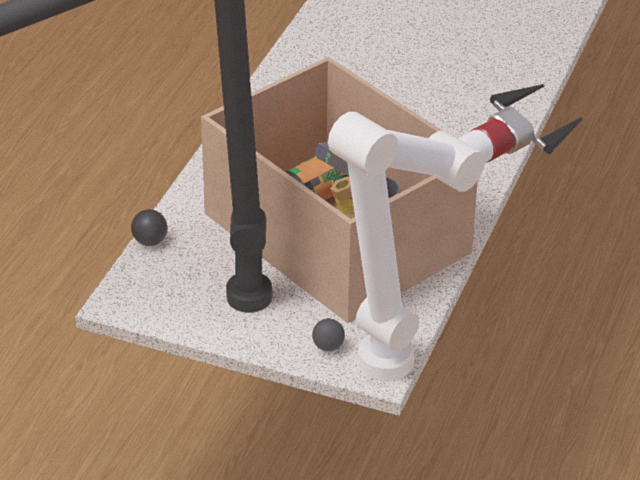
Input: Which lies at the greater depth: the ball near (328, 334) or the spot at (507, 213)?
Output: The spot at (507, 213).
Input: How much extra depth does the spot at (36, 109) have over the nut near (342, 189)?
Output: by 1.56 metres
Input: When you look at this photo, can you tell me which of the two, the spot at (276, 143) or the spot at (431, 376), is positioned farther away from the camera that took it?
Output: It would be the spot at (431, 376).
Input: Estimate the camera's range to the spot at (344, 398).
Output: About 3.19 metres.
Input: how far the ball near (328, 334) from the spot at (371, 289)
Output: I get 0.17 metres.
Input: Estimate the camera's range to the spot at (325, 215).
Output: Somewhere near 3.22 metres.
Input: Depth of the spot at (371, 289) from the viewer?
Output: It's roughly 3.08 metres from the lens.
